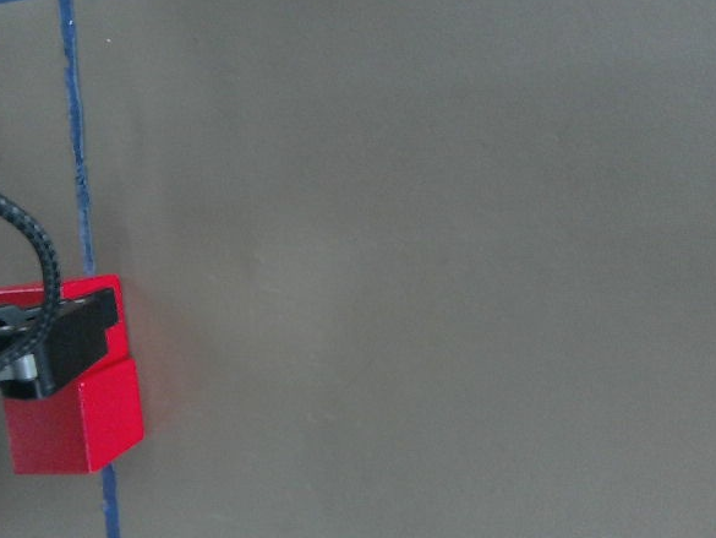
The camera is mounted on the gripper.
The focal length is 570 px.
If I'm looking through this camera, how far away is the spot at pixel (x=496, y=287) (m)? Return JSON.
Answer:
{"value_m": 0.293}
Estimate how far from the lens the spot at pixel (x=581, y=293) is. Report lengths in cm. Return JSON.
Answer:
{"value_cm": 28.4}
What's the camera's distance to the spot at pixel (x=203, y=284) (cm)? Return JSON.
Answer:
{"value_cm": 32.7}
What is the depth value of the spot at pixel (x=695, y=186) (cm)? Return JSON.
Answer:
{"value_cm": 26.8}
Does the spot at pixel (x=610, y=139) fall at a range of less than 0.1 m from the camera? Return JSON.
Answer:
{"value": false}
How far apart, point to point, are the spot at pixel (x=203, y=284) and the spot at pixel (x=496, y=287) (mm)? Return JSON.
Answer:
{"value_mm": 164}
